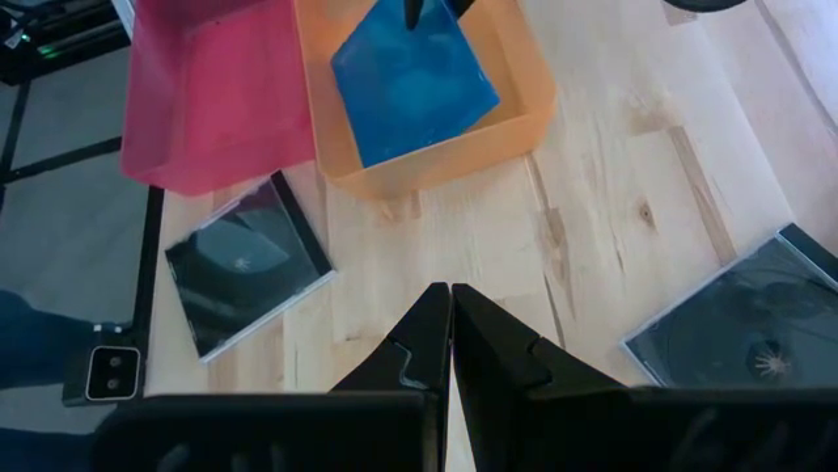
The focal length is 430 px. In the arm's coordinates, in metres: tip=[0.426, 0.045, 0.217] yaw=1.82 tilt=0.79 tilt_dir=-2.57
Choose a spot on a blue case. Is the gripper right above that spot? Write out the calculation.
Blue case: pixel (417, 91)
Going straight down, the gripper lands at: (526, 368)
Offset right in the image ≈ -0.063 m
Offset up in the image ≈ 0.215 m
Image right, in the arm's axes = (cos(yaw), sin(yaw)) = (cos(1.82), sin(1.82)) = (-0.247, 0.969)
Image up, in the arm's axes = (-sin(yaw), cos(yaw)) = (-0.969, -0.247)
Move = offset right · image right + offset up · image up = -0.063 · (-0.247, 0.969) + 0.215 · (-0.969, -0.247) = (-0.193, -0.114) m
Target = tip + move = (0.426, 0.045) + (-0.193, -0.114) = (0.233, -0.069) m
Distance to move = √((-0.193)² + (-0.114)²) = 0.224 m
Lined up (within 0.02 m)? 0.224 ≥ 0.02, so no
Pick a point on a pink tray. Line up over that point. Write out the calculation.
Pink tray: pixel (219, 118)
Going straight down, the gripper lands at: (526, 368)
Offset right in the image ≈ -0.303 m
Offset up in the image ≈ 0.269 m
Image right, in the arm's axes = (cos(yaw), sin(yaw)) = (cos(1.82), sin(1.82)) = (-0.247, 0.969)
Image up, in the arm's axes = (-sin(yaw), cos(yaw)) = (-0.969, -0.247)
Move = offset right · image right + offset up · image up = -0.303 · (-0.247, 0.969) + 0.269 · (-0.969, -0.247) = (-0.186, -0.360) m
Target = tip + move = (0.426, 0.045) + (-0.186, -0.360) = (0.240, -0.315) m
Distance to move = √((-0.186)² + (-0.360)²) = 0.405 m
Already lined up (within 0.02 m)? 0.405 ≥ 0.02, so no
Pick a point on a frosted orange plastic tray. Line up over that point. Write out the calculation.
Frosted orange plastic tray: pixel (507, 133)
Going straight down, the gripper lands at: (526, 368)
Offset right in the image ≈ 0.006 m (as if seen from straight overhead; perspective puts the point's pixel left of the landing spot)
Offset up in the image ≈ 0.164 m
Image right, in the arm's axes = (cos(yaw), sin(yaw)) = (cos(1.82), sin(1.82)) = (-0.247, 0.969)
Image up, in the arm's axes = (-sin(yaw), cos(yaw)) = (-0.969, -0.247)
Move = offset right · image right + offset up · image up = 0.006 · (-0.247, 0.969) + 0.164 · (-0.969, -0.247) = (-0.160, -0.035) m
Target = tip + move = (0.426, 0.045) + (-0.160, -0.035) = (0.266, 0.010) m
Distance to move = √((-0.160)² + (-0.035)²) = 0.164 m
Already lined up (within 0.02 m)? 0.164 ≥ 0.02, so no
